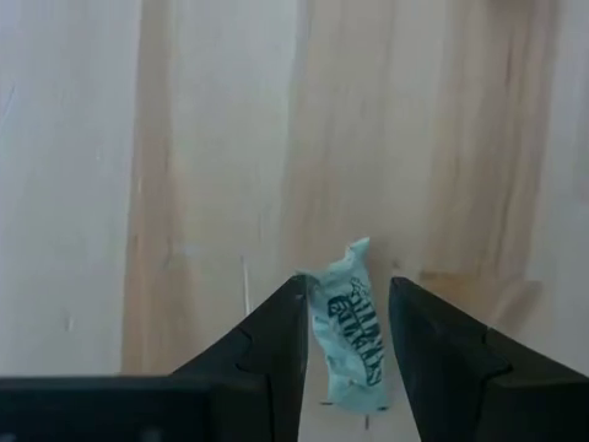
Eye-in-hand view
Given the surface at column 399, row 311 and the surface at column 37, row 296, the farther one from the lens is the surface at column 37, row 296.
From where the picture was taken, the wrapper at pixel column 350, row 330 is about 4in away.
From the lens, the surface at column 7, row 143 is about 5in away.
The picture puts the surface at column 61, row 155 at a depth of 5in.
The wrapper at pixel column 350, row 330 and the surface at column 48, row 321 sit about 4in from each other.
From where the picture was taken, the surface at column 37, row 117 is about 5in away.
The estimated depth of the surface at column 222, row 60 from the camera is 5in.
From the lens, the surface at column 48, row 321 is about 5in away.
